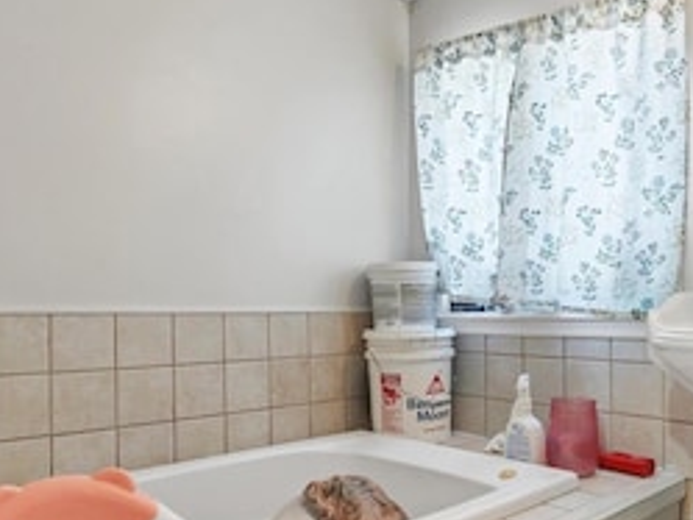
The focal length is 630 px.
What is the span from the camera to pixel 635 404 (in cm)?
154

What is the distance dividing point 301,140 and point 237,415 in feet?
2.75

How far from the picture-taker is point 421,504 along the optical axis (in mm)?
1562

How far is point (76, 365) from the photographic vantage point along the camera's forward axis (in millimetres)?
1525

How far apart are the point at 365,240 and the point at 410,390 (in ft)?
1.75

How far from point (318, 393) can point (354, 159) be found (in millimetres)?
763

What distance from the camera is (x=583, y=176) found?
5.51ft

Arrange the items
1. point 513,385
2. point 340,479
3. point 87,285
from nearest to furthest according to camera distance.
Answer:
point 340,479, point 87,285, point 513,385

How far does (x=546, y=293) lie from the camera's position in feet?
5.67

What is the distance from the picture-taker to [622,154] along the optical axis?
160 centimetres

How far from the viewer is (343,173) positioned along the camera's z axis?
80.9 inches

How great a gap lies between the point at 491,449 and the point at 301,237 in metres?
0.84

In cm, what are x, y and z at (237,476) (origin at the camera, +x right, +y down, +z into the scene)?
(-27, 58, 163)

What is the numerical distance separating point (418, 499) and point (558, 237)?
81cm

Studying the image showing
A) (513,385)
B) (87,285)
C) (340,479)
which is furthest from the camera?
(513,385)

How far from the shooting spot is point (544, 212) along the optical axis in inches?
69.3

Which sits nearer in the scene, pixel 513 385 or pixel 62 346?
pixel 62 346

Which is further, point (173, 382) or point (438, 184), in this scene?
point (438, 184)

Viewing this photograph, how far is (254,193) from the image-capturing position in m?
1.85

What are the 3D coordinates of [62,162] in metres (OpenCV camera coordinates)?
(-0.62, -0.21, 1.54)

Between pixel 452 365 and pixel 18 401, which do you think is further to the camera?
pixel 452 365

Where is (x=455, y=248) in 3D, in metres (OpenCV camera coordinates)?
(0.37, -0.02, 2.01)

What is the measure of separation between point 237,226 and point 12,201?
54 centimetres
